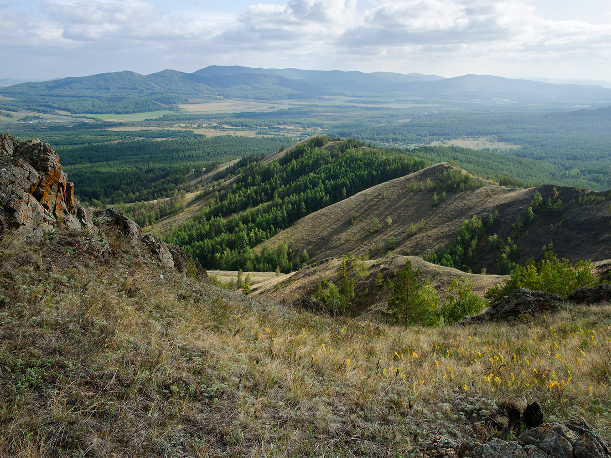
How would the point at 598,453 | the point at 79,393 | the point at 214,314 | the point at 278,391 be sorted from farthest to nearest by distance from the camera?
the point at 214,314 → the point at 278,391 → the point at 79,393 → the point at 598,453

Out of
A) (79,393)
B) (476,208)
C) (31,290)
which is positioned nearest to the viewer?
(79,393)

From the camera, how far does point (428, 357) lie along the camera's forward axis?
806 cm

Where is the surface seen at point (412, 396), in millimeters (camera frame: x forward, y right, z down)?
(5755, 1951, 3046)

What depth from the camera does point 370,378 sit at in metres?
6.41

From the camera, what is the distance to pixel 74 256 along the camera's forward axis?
9810mm

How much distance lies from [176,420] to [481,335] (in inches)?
446

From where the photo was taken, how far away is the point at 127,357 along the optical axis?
18.4 feet

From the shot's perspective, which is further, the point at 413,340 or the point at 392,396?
the point at 413,340

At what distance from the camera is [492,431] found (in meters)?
4.84

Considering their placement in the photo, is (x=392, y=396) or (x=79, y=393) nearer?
(x=79, y=393)

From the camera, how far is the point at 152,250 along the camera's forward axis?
54.2 ft

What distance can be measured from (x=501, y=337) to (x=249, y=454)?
33.5ft

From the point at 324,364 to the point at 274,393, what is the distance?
1603 millimetres

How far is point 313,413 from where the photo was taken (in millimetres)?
5188

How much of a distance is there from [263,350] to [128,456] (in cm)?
347

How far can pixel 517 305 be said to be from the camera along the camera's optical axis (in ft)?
51.5

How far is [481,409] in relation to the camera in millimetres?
5473

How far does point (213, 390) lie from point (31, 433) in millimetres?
2299

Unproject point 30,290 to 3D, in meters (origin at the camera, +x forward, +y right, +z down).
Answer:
(7.05, -6.03, 1.34)

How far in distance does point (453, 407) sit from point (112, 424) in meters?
5.37

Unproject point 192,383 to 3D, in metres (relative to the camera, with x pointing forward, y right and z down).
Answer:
(5.39, -1.90, 2.62)

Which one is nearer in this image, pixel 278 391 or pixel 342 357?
pixel 278 391
